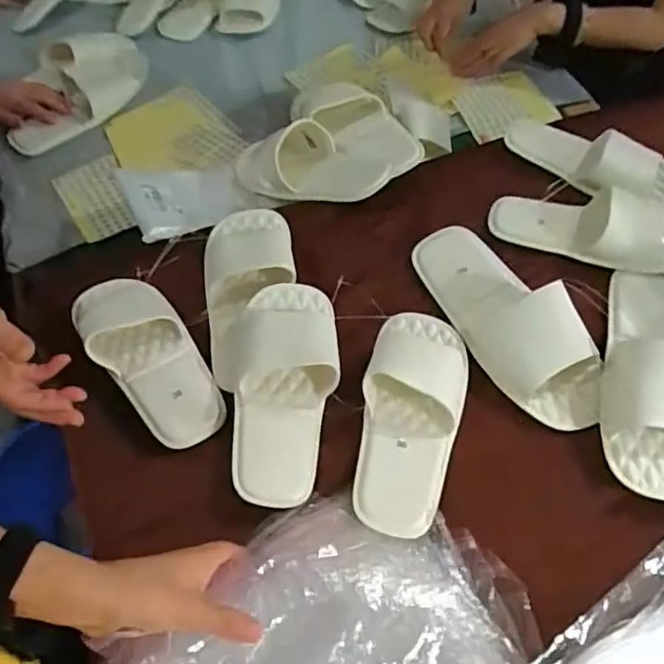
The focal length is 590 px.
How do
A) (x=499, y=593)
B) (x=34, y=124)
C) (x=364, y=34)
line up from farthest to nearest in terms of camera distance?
(x=364, y=34)
(x=34, y=124)
(x=499, y=593)

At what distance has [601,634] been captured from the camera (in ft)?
1.557

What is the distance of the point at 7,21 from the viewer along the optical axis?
1.134 meters

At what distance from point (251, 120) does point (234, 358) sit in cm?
54.6

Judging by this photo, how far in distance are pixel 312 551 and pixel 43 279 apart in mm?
529

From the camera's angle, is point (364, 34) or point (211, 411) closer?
point (211, 411)

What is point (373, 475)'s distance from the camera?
1.816 ft

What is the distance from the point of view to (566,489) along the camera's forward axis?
22.37 inches

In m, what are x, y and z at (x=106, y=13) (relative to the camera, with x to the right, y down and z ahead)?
(-0.412, -0.582, 1.078)

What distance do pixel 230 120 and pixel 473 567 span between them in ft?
2.626

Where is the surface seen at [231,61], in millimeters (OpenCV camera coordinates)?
(-188, -506, 1104)

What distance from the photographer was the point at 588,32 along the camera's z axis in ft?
3.266

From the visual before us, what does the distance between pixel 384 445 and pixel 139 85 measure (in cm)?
74.1

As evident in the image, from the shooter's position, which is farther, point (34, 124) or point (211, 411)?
point (34, 124)

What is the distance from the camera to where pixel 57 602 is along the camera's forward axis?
14.98 inches

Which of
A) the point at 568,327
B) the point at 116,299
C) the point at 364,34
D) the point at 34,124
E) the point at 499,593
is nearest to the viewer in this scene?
the point at 499,593

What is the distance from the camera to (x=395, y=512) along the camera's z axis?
536 mm

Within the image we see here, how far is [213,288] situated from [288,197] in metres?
0.203

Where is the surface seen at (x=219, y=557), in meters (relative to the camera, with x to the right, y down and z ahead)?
(-0.088, 0.177, 0.463)

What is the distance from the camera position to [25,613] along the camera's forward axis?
0.380 meters

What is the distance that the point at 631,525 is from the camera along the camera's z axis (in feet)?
1.762

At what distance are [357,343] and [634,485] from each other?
29.5cm
